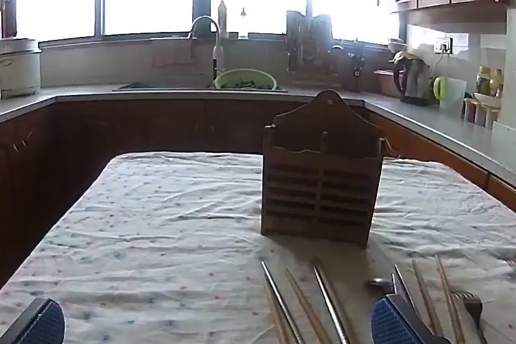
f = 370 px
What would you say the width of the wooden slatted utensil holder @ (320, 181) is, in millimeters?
145 millimeters
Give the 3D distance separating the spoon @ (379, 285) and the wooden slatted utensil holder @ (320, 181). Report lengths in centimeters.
14.4 centimeters
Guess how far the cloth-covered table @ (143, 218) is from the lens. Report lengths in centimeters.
51.8 centimeters
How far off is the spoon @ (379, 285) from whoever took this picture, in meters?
0.356 meters
